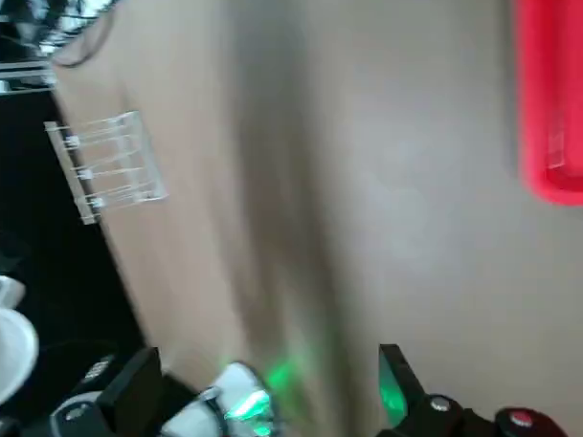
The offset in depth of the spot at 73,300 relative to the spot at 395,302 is 73.5 cm.
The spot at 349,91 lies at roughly 51.6 cm from the camera.
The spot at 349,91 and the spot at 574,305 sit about 38.4 cm from each other.
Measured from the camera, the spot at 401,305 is 59.0 cm away.
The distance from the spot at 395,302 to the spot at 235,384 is 57.1 cm.
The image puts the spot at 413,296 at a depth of 57.1 cm.
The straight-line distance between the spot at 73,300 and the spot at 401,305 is 122.7 cm.
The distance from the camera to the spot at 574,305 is 42.6 cm.
